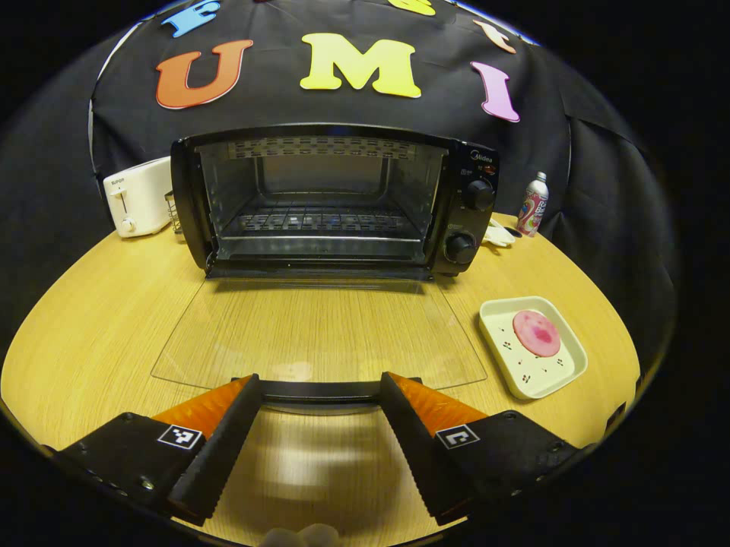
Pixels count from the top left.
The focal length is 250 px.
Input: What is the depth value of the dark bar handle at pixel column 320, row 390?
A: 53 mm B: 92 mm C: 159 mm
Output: C: 159 mm
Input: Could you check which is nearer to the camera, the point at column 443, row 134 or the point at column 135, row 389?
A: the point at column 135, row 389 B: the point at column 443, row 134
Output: A: the point at column 135, row 389
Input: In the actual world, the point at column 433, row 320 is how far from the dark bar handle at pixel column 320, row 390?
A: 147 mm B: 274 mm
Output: A: 147 mm
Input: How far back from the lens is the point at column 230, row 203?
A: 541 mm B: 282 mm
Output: B: 282 mm
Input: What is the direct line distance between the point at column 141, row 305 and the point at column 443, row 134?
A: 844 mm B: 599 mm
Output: A: 844 mm
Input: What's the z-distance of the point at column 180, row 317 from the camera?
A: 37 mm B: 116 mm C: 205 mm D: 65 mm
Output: C: 205 mm
